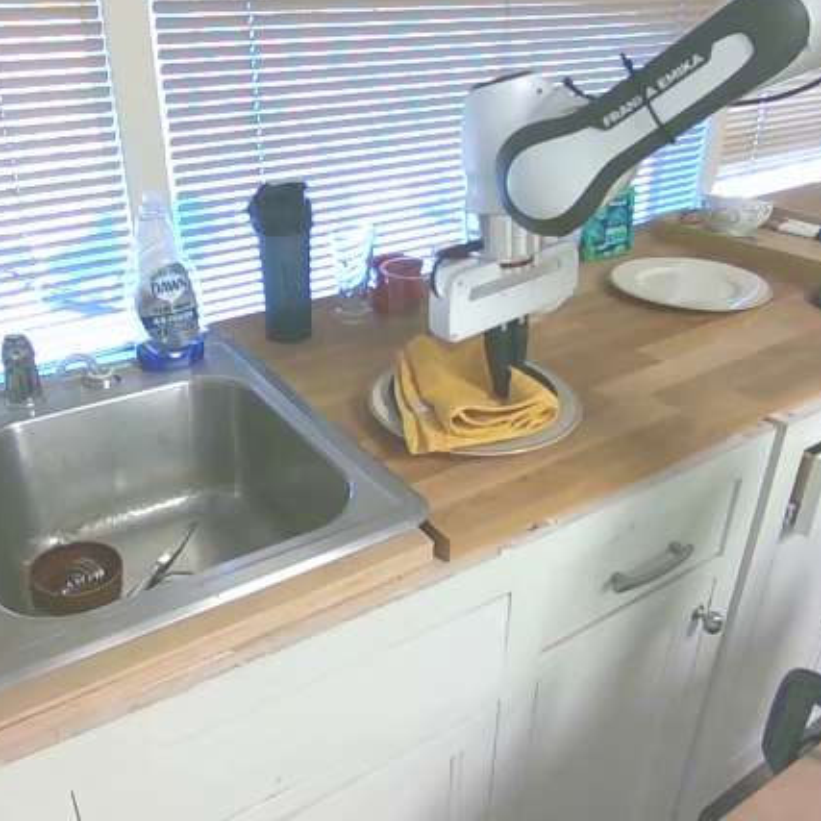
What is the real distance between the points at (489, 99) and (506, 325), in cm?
24.7
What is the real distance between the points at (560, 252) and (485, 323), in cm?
12.6
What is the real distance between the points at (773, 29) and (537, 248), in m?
0.297
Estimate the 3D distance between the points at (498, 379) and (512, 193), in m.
0.285
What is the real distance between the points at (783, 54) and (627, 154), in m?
0.121
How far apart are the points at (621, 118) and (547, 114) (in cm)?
13.7
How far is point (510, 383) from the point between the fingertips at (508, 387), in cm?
1.7
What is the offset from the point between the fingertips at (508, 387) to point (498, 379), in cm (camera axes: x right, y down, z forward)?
-1.3, -0.9, -0.7
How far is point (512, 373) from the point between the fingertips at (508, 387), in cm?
2.5
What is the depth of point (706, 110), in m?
0.580
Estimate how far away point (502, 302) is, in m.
0.827
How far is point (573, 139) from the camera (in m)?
0.628
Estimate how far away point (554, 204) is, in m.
0.649
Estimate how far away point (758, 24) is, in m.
0.546
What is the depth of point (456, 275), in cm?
78.1
